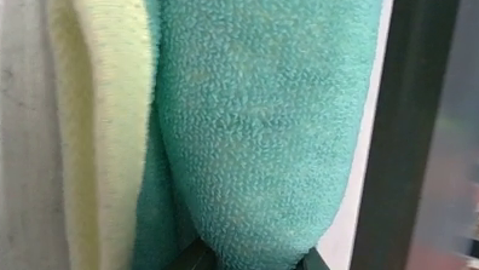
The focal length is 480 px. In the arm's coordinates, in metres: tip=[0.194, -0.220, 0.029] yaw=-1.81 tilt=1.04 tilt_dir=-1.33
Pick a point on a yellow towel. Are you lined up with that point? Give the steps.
Yellow towel: at (98, 18)
Spot straight below the gripper: (199, 226)
Gap right in the picture: about -0.040 m
Gap up in the picture: about 0.072 m
Picture right, in the arm's axes = (cos(yaw), sin(yaw)) = (cos(-1.81), sin(-1.81)) = (-0.237, -0.972)
Picture up, in the arm's axes = (-sin(yaw), cos(yaw)) = (0.972, -0.237)
Move = gap right * picture right + gap up * picture up = -0.040 * (-0.237, -0.972) + 0.072 * (0.972, -0.237) = (0.079, 0.022) m
Goal = tip + move = (0.194, -0.220) + (0.079, 0.022) = (0.273, -0.198) m
Length of the move = sqrt(0.079^2 + 0.022^2) = 0.082 m
Lined up (within 0.02 m)? 0.082 >= 0.02, so no
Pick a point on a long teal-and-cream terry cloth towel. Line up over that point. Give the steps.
Long teal-and-cream terry cloth towel: at (260, 42)
Spot straight below the gripper: (199, 226)
Gap right in the picture: about -0.016 m, after correcting for the viewing angle (in raw pixels, the point is right of the landing spot)
Gap up in the picture: about 0.065 m
Picture right, in the arm's axes = (cos(yaw), sin(yaw)) = (cos(-1.81), sin(-1.81)) = (-0.237, -0.972)
Picture up, in the arm's axes = (-sin(yaw), cos(yaw)) = (0.972, -0.237)
Move = gap right * picture right + gap up * picture up = -0.016 * (-0.237, -0.972) + 0.065 * (0.972, -0.237) = (0.067, 0.000) m
Goal = tip + move = (0.194, -0.220) + (0.067, 0.000) = (0.261, -0.220) m
Length of the move = sqrt(0.067^2 + 0.000^2) = 0.067 m
Lined up to begin with (within 0.02 m)? 0.067 >= 0.02, so no
